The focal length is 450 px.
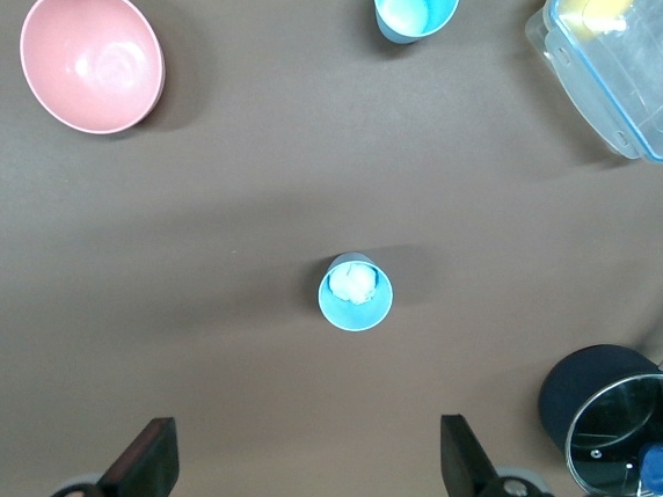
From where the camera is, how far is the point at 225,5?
479 millimetres

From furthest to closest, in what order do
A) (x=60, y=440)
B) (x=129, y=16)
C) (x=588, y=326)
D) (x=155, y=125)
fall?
1. (x=60, y=440)
2. (x=588, y=326)
3. (x=155, y=125)
4. (x=129, y=16)

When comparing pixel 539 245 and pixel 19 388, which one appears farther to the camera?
pixel 19 388

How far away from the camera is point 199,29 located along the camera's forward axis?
485mm

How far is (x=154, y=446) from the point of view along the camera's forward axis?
132mm

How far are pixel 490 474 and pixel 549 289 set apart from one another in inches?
19.31

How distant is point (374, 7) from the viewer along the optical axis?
0.437 metres

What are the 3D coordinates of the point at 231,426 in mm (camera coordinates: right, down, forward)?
(-134, 239, 596)

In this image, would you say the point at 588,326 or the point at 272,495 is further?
the point at 272,495

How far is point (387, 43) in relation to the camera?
0.485 meters

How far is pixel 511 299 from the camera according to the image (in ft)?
1.804

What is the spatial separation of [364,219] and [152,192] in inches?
9.79

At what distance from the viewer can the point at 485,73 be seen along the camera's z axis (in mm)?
491

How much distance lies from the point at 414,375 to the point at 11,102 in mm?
572

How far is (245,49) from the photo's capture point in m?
0.489

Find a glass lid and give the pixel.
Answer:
[621,426]

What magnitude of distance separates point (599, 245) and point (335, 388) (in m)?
0.373

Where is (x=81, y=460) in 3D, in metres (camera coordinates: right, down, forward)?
(-0.343, 0.292, 0.610)
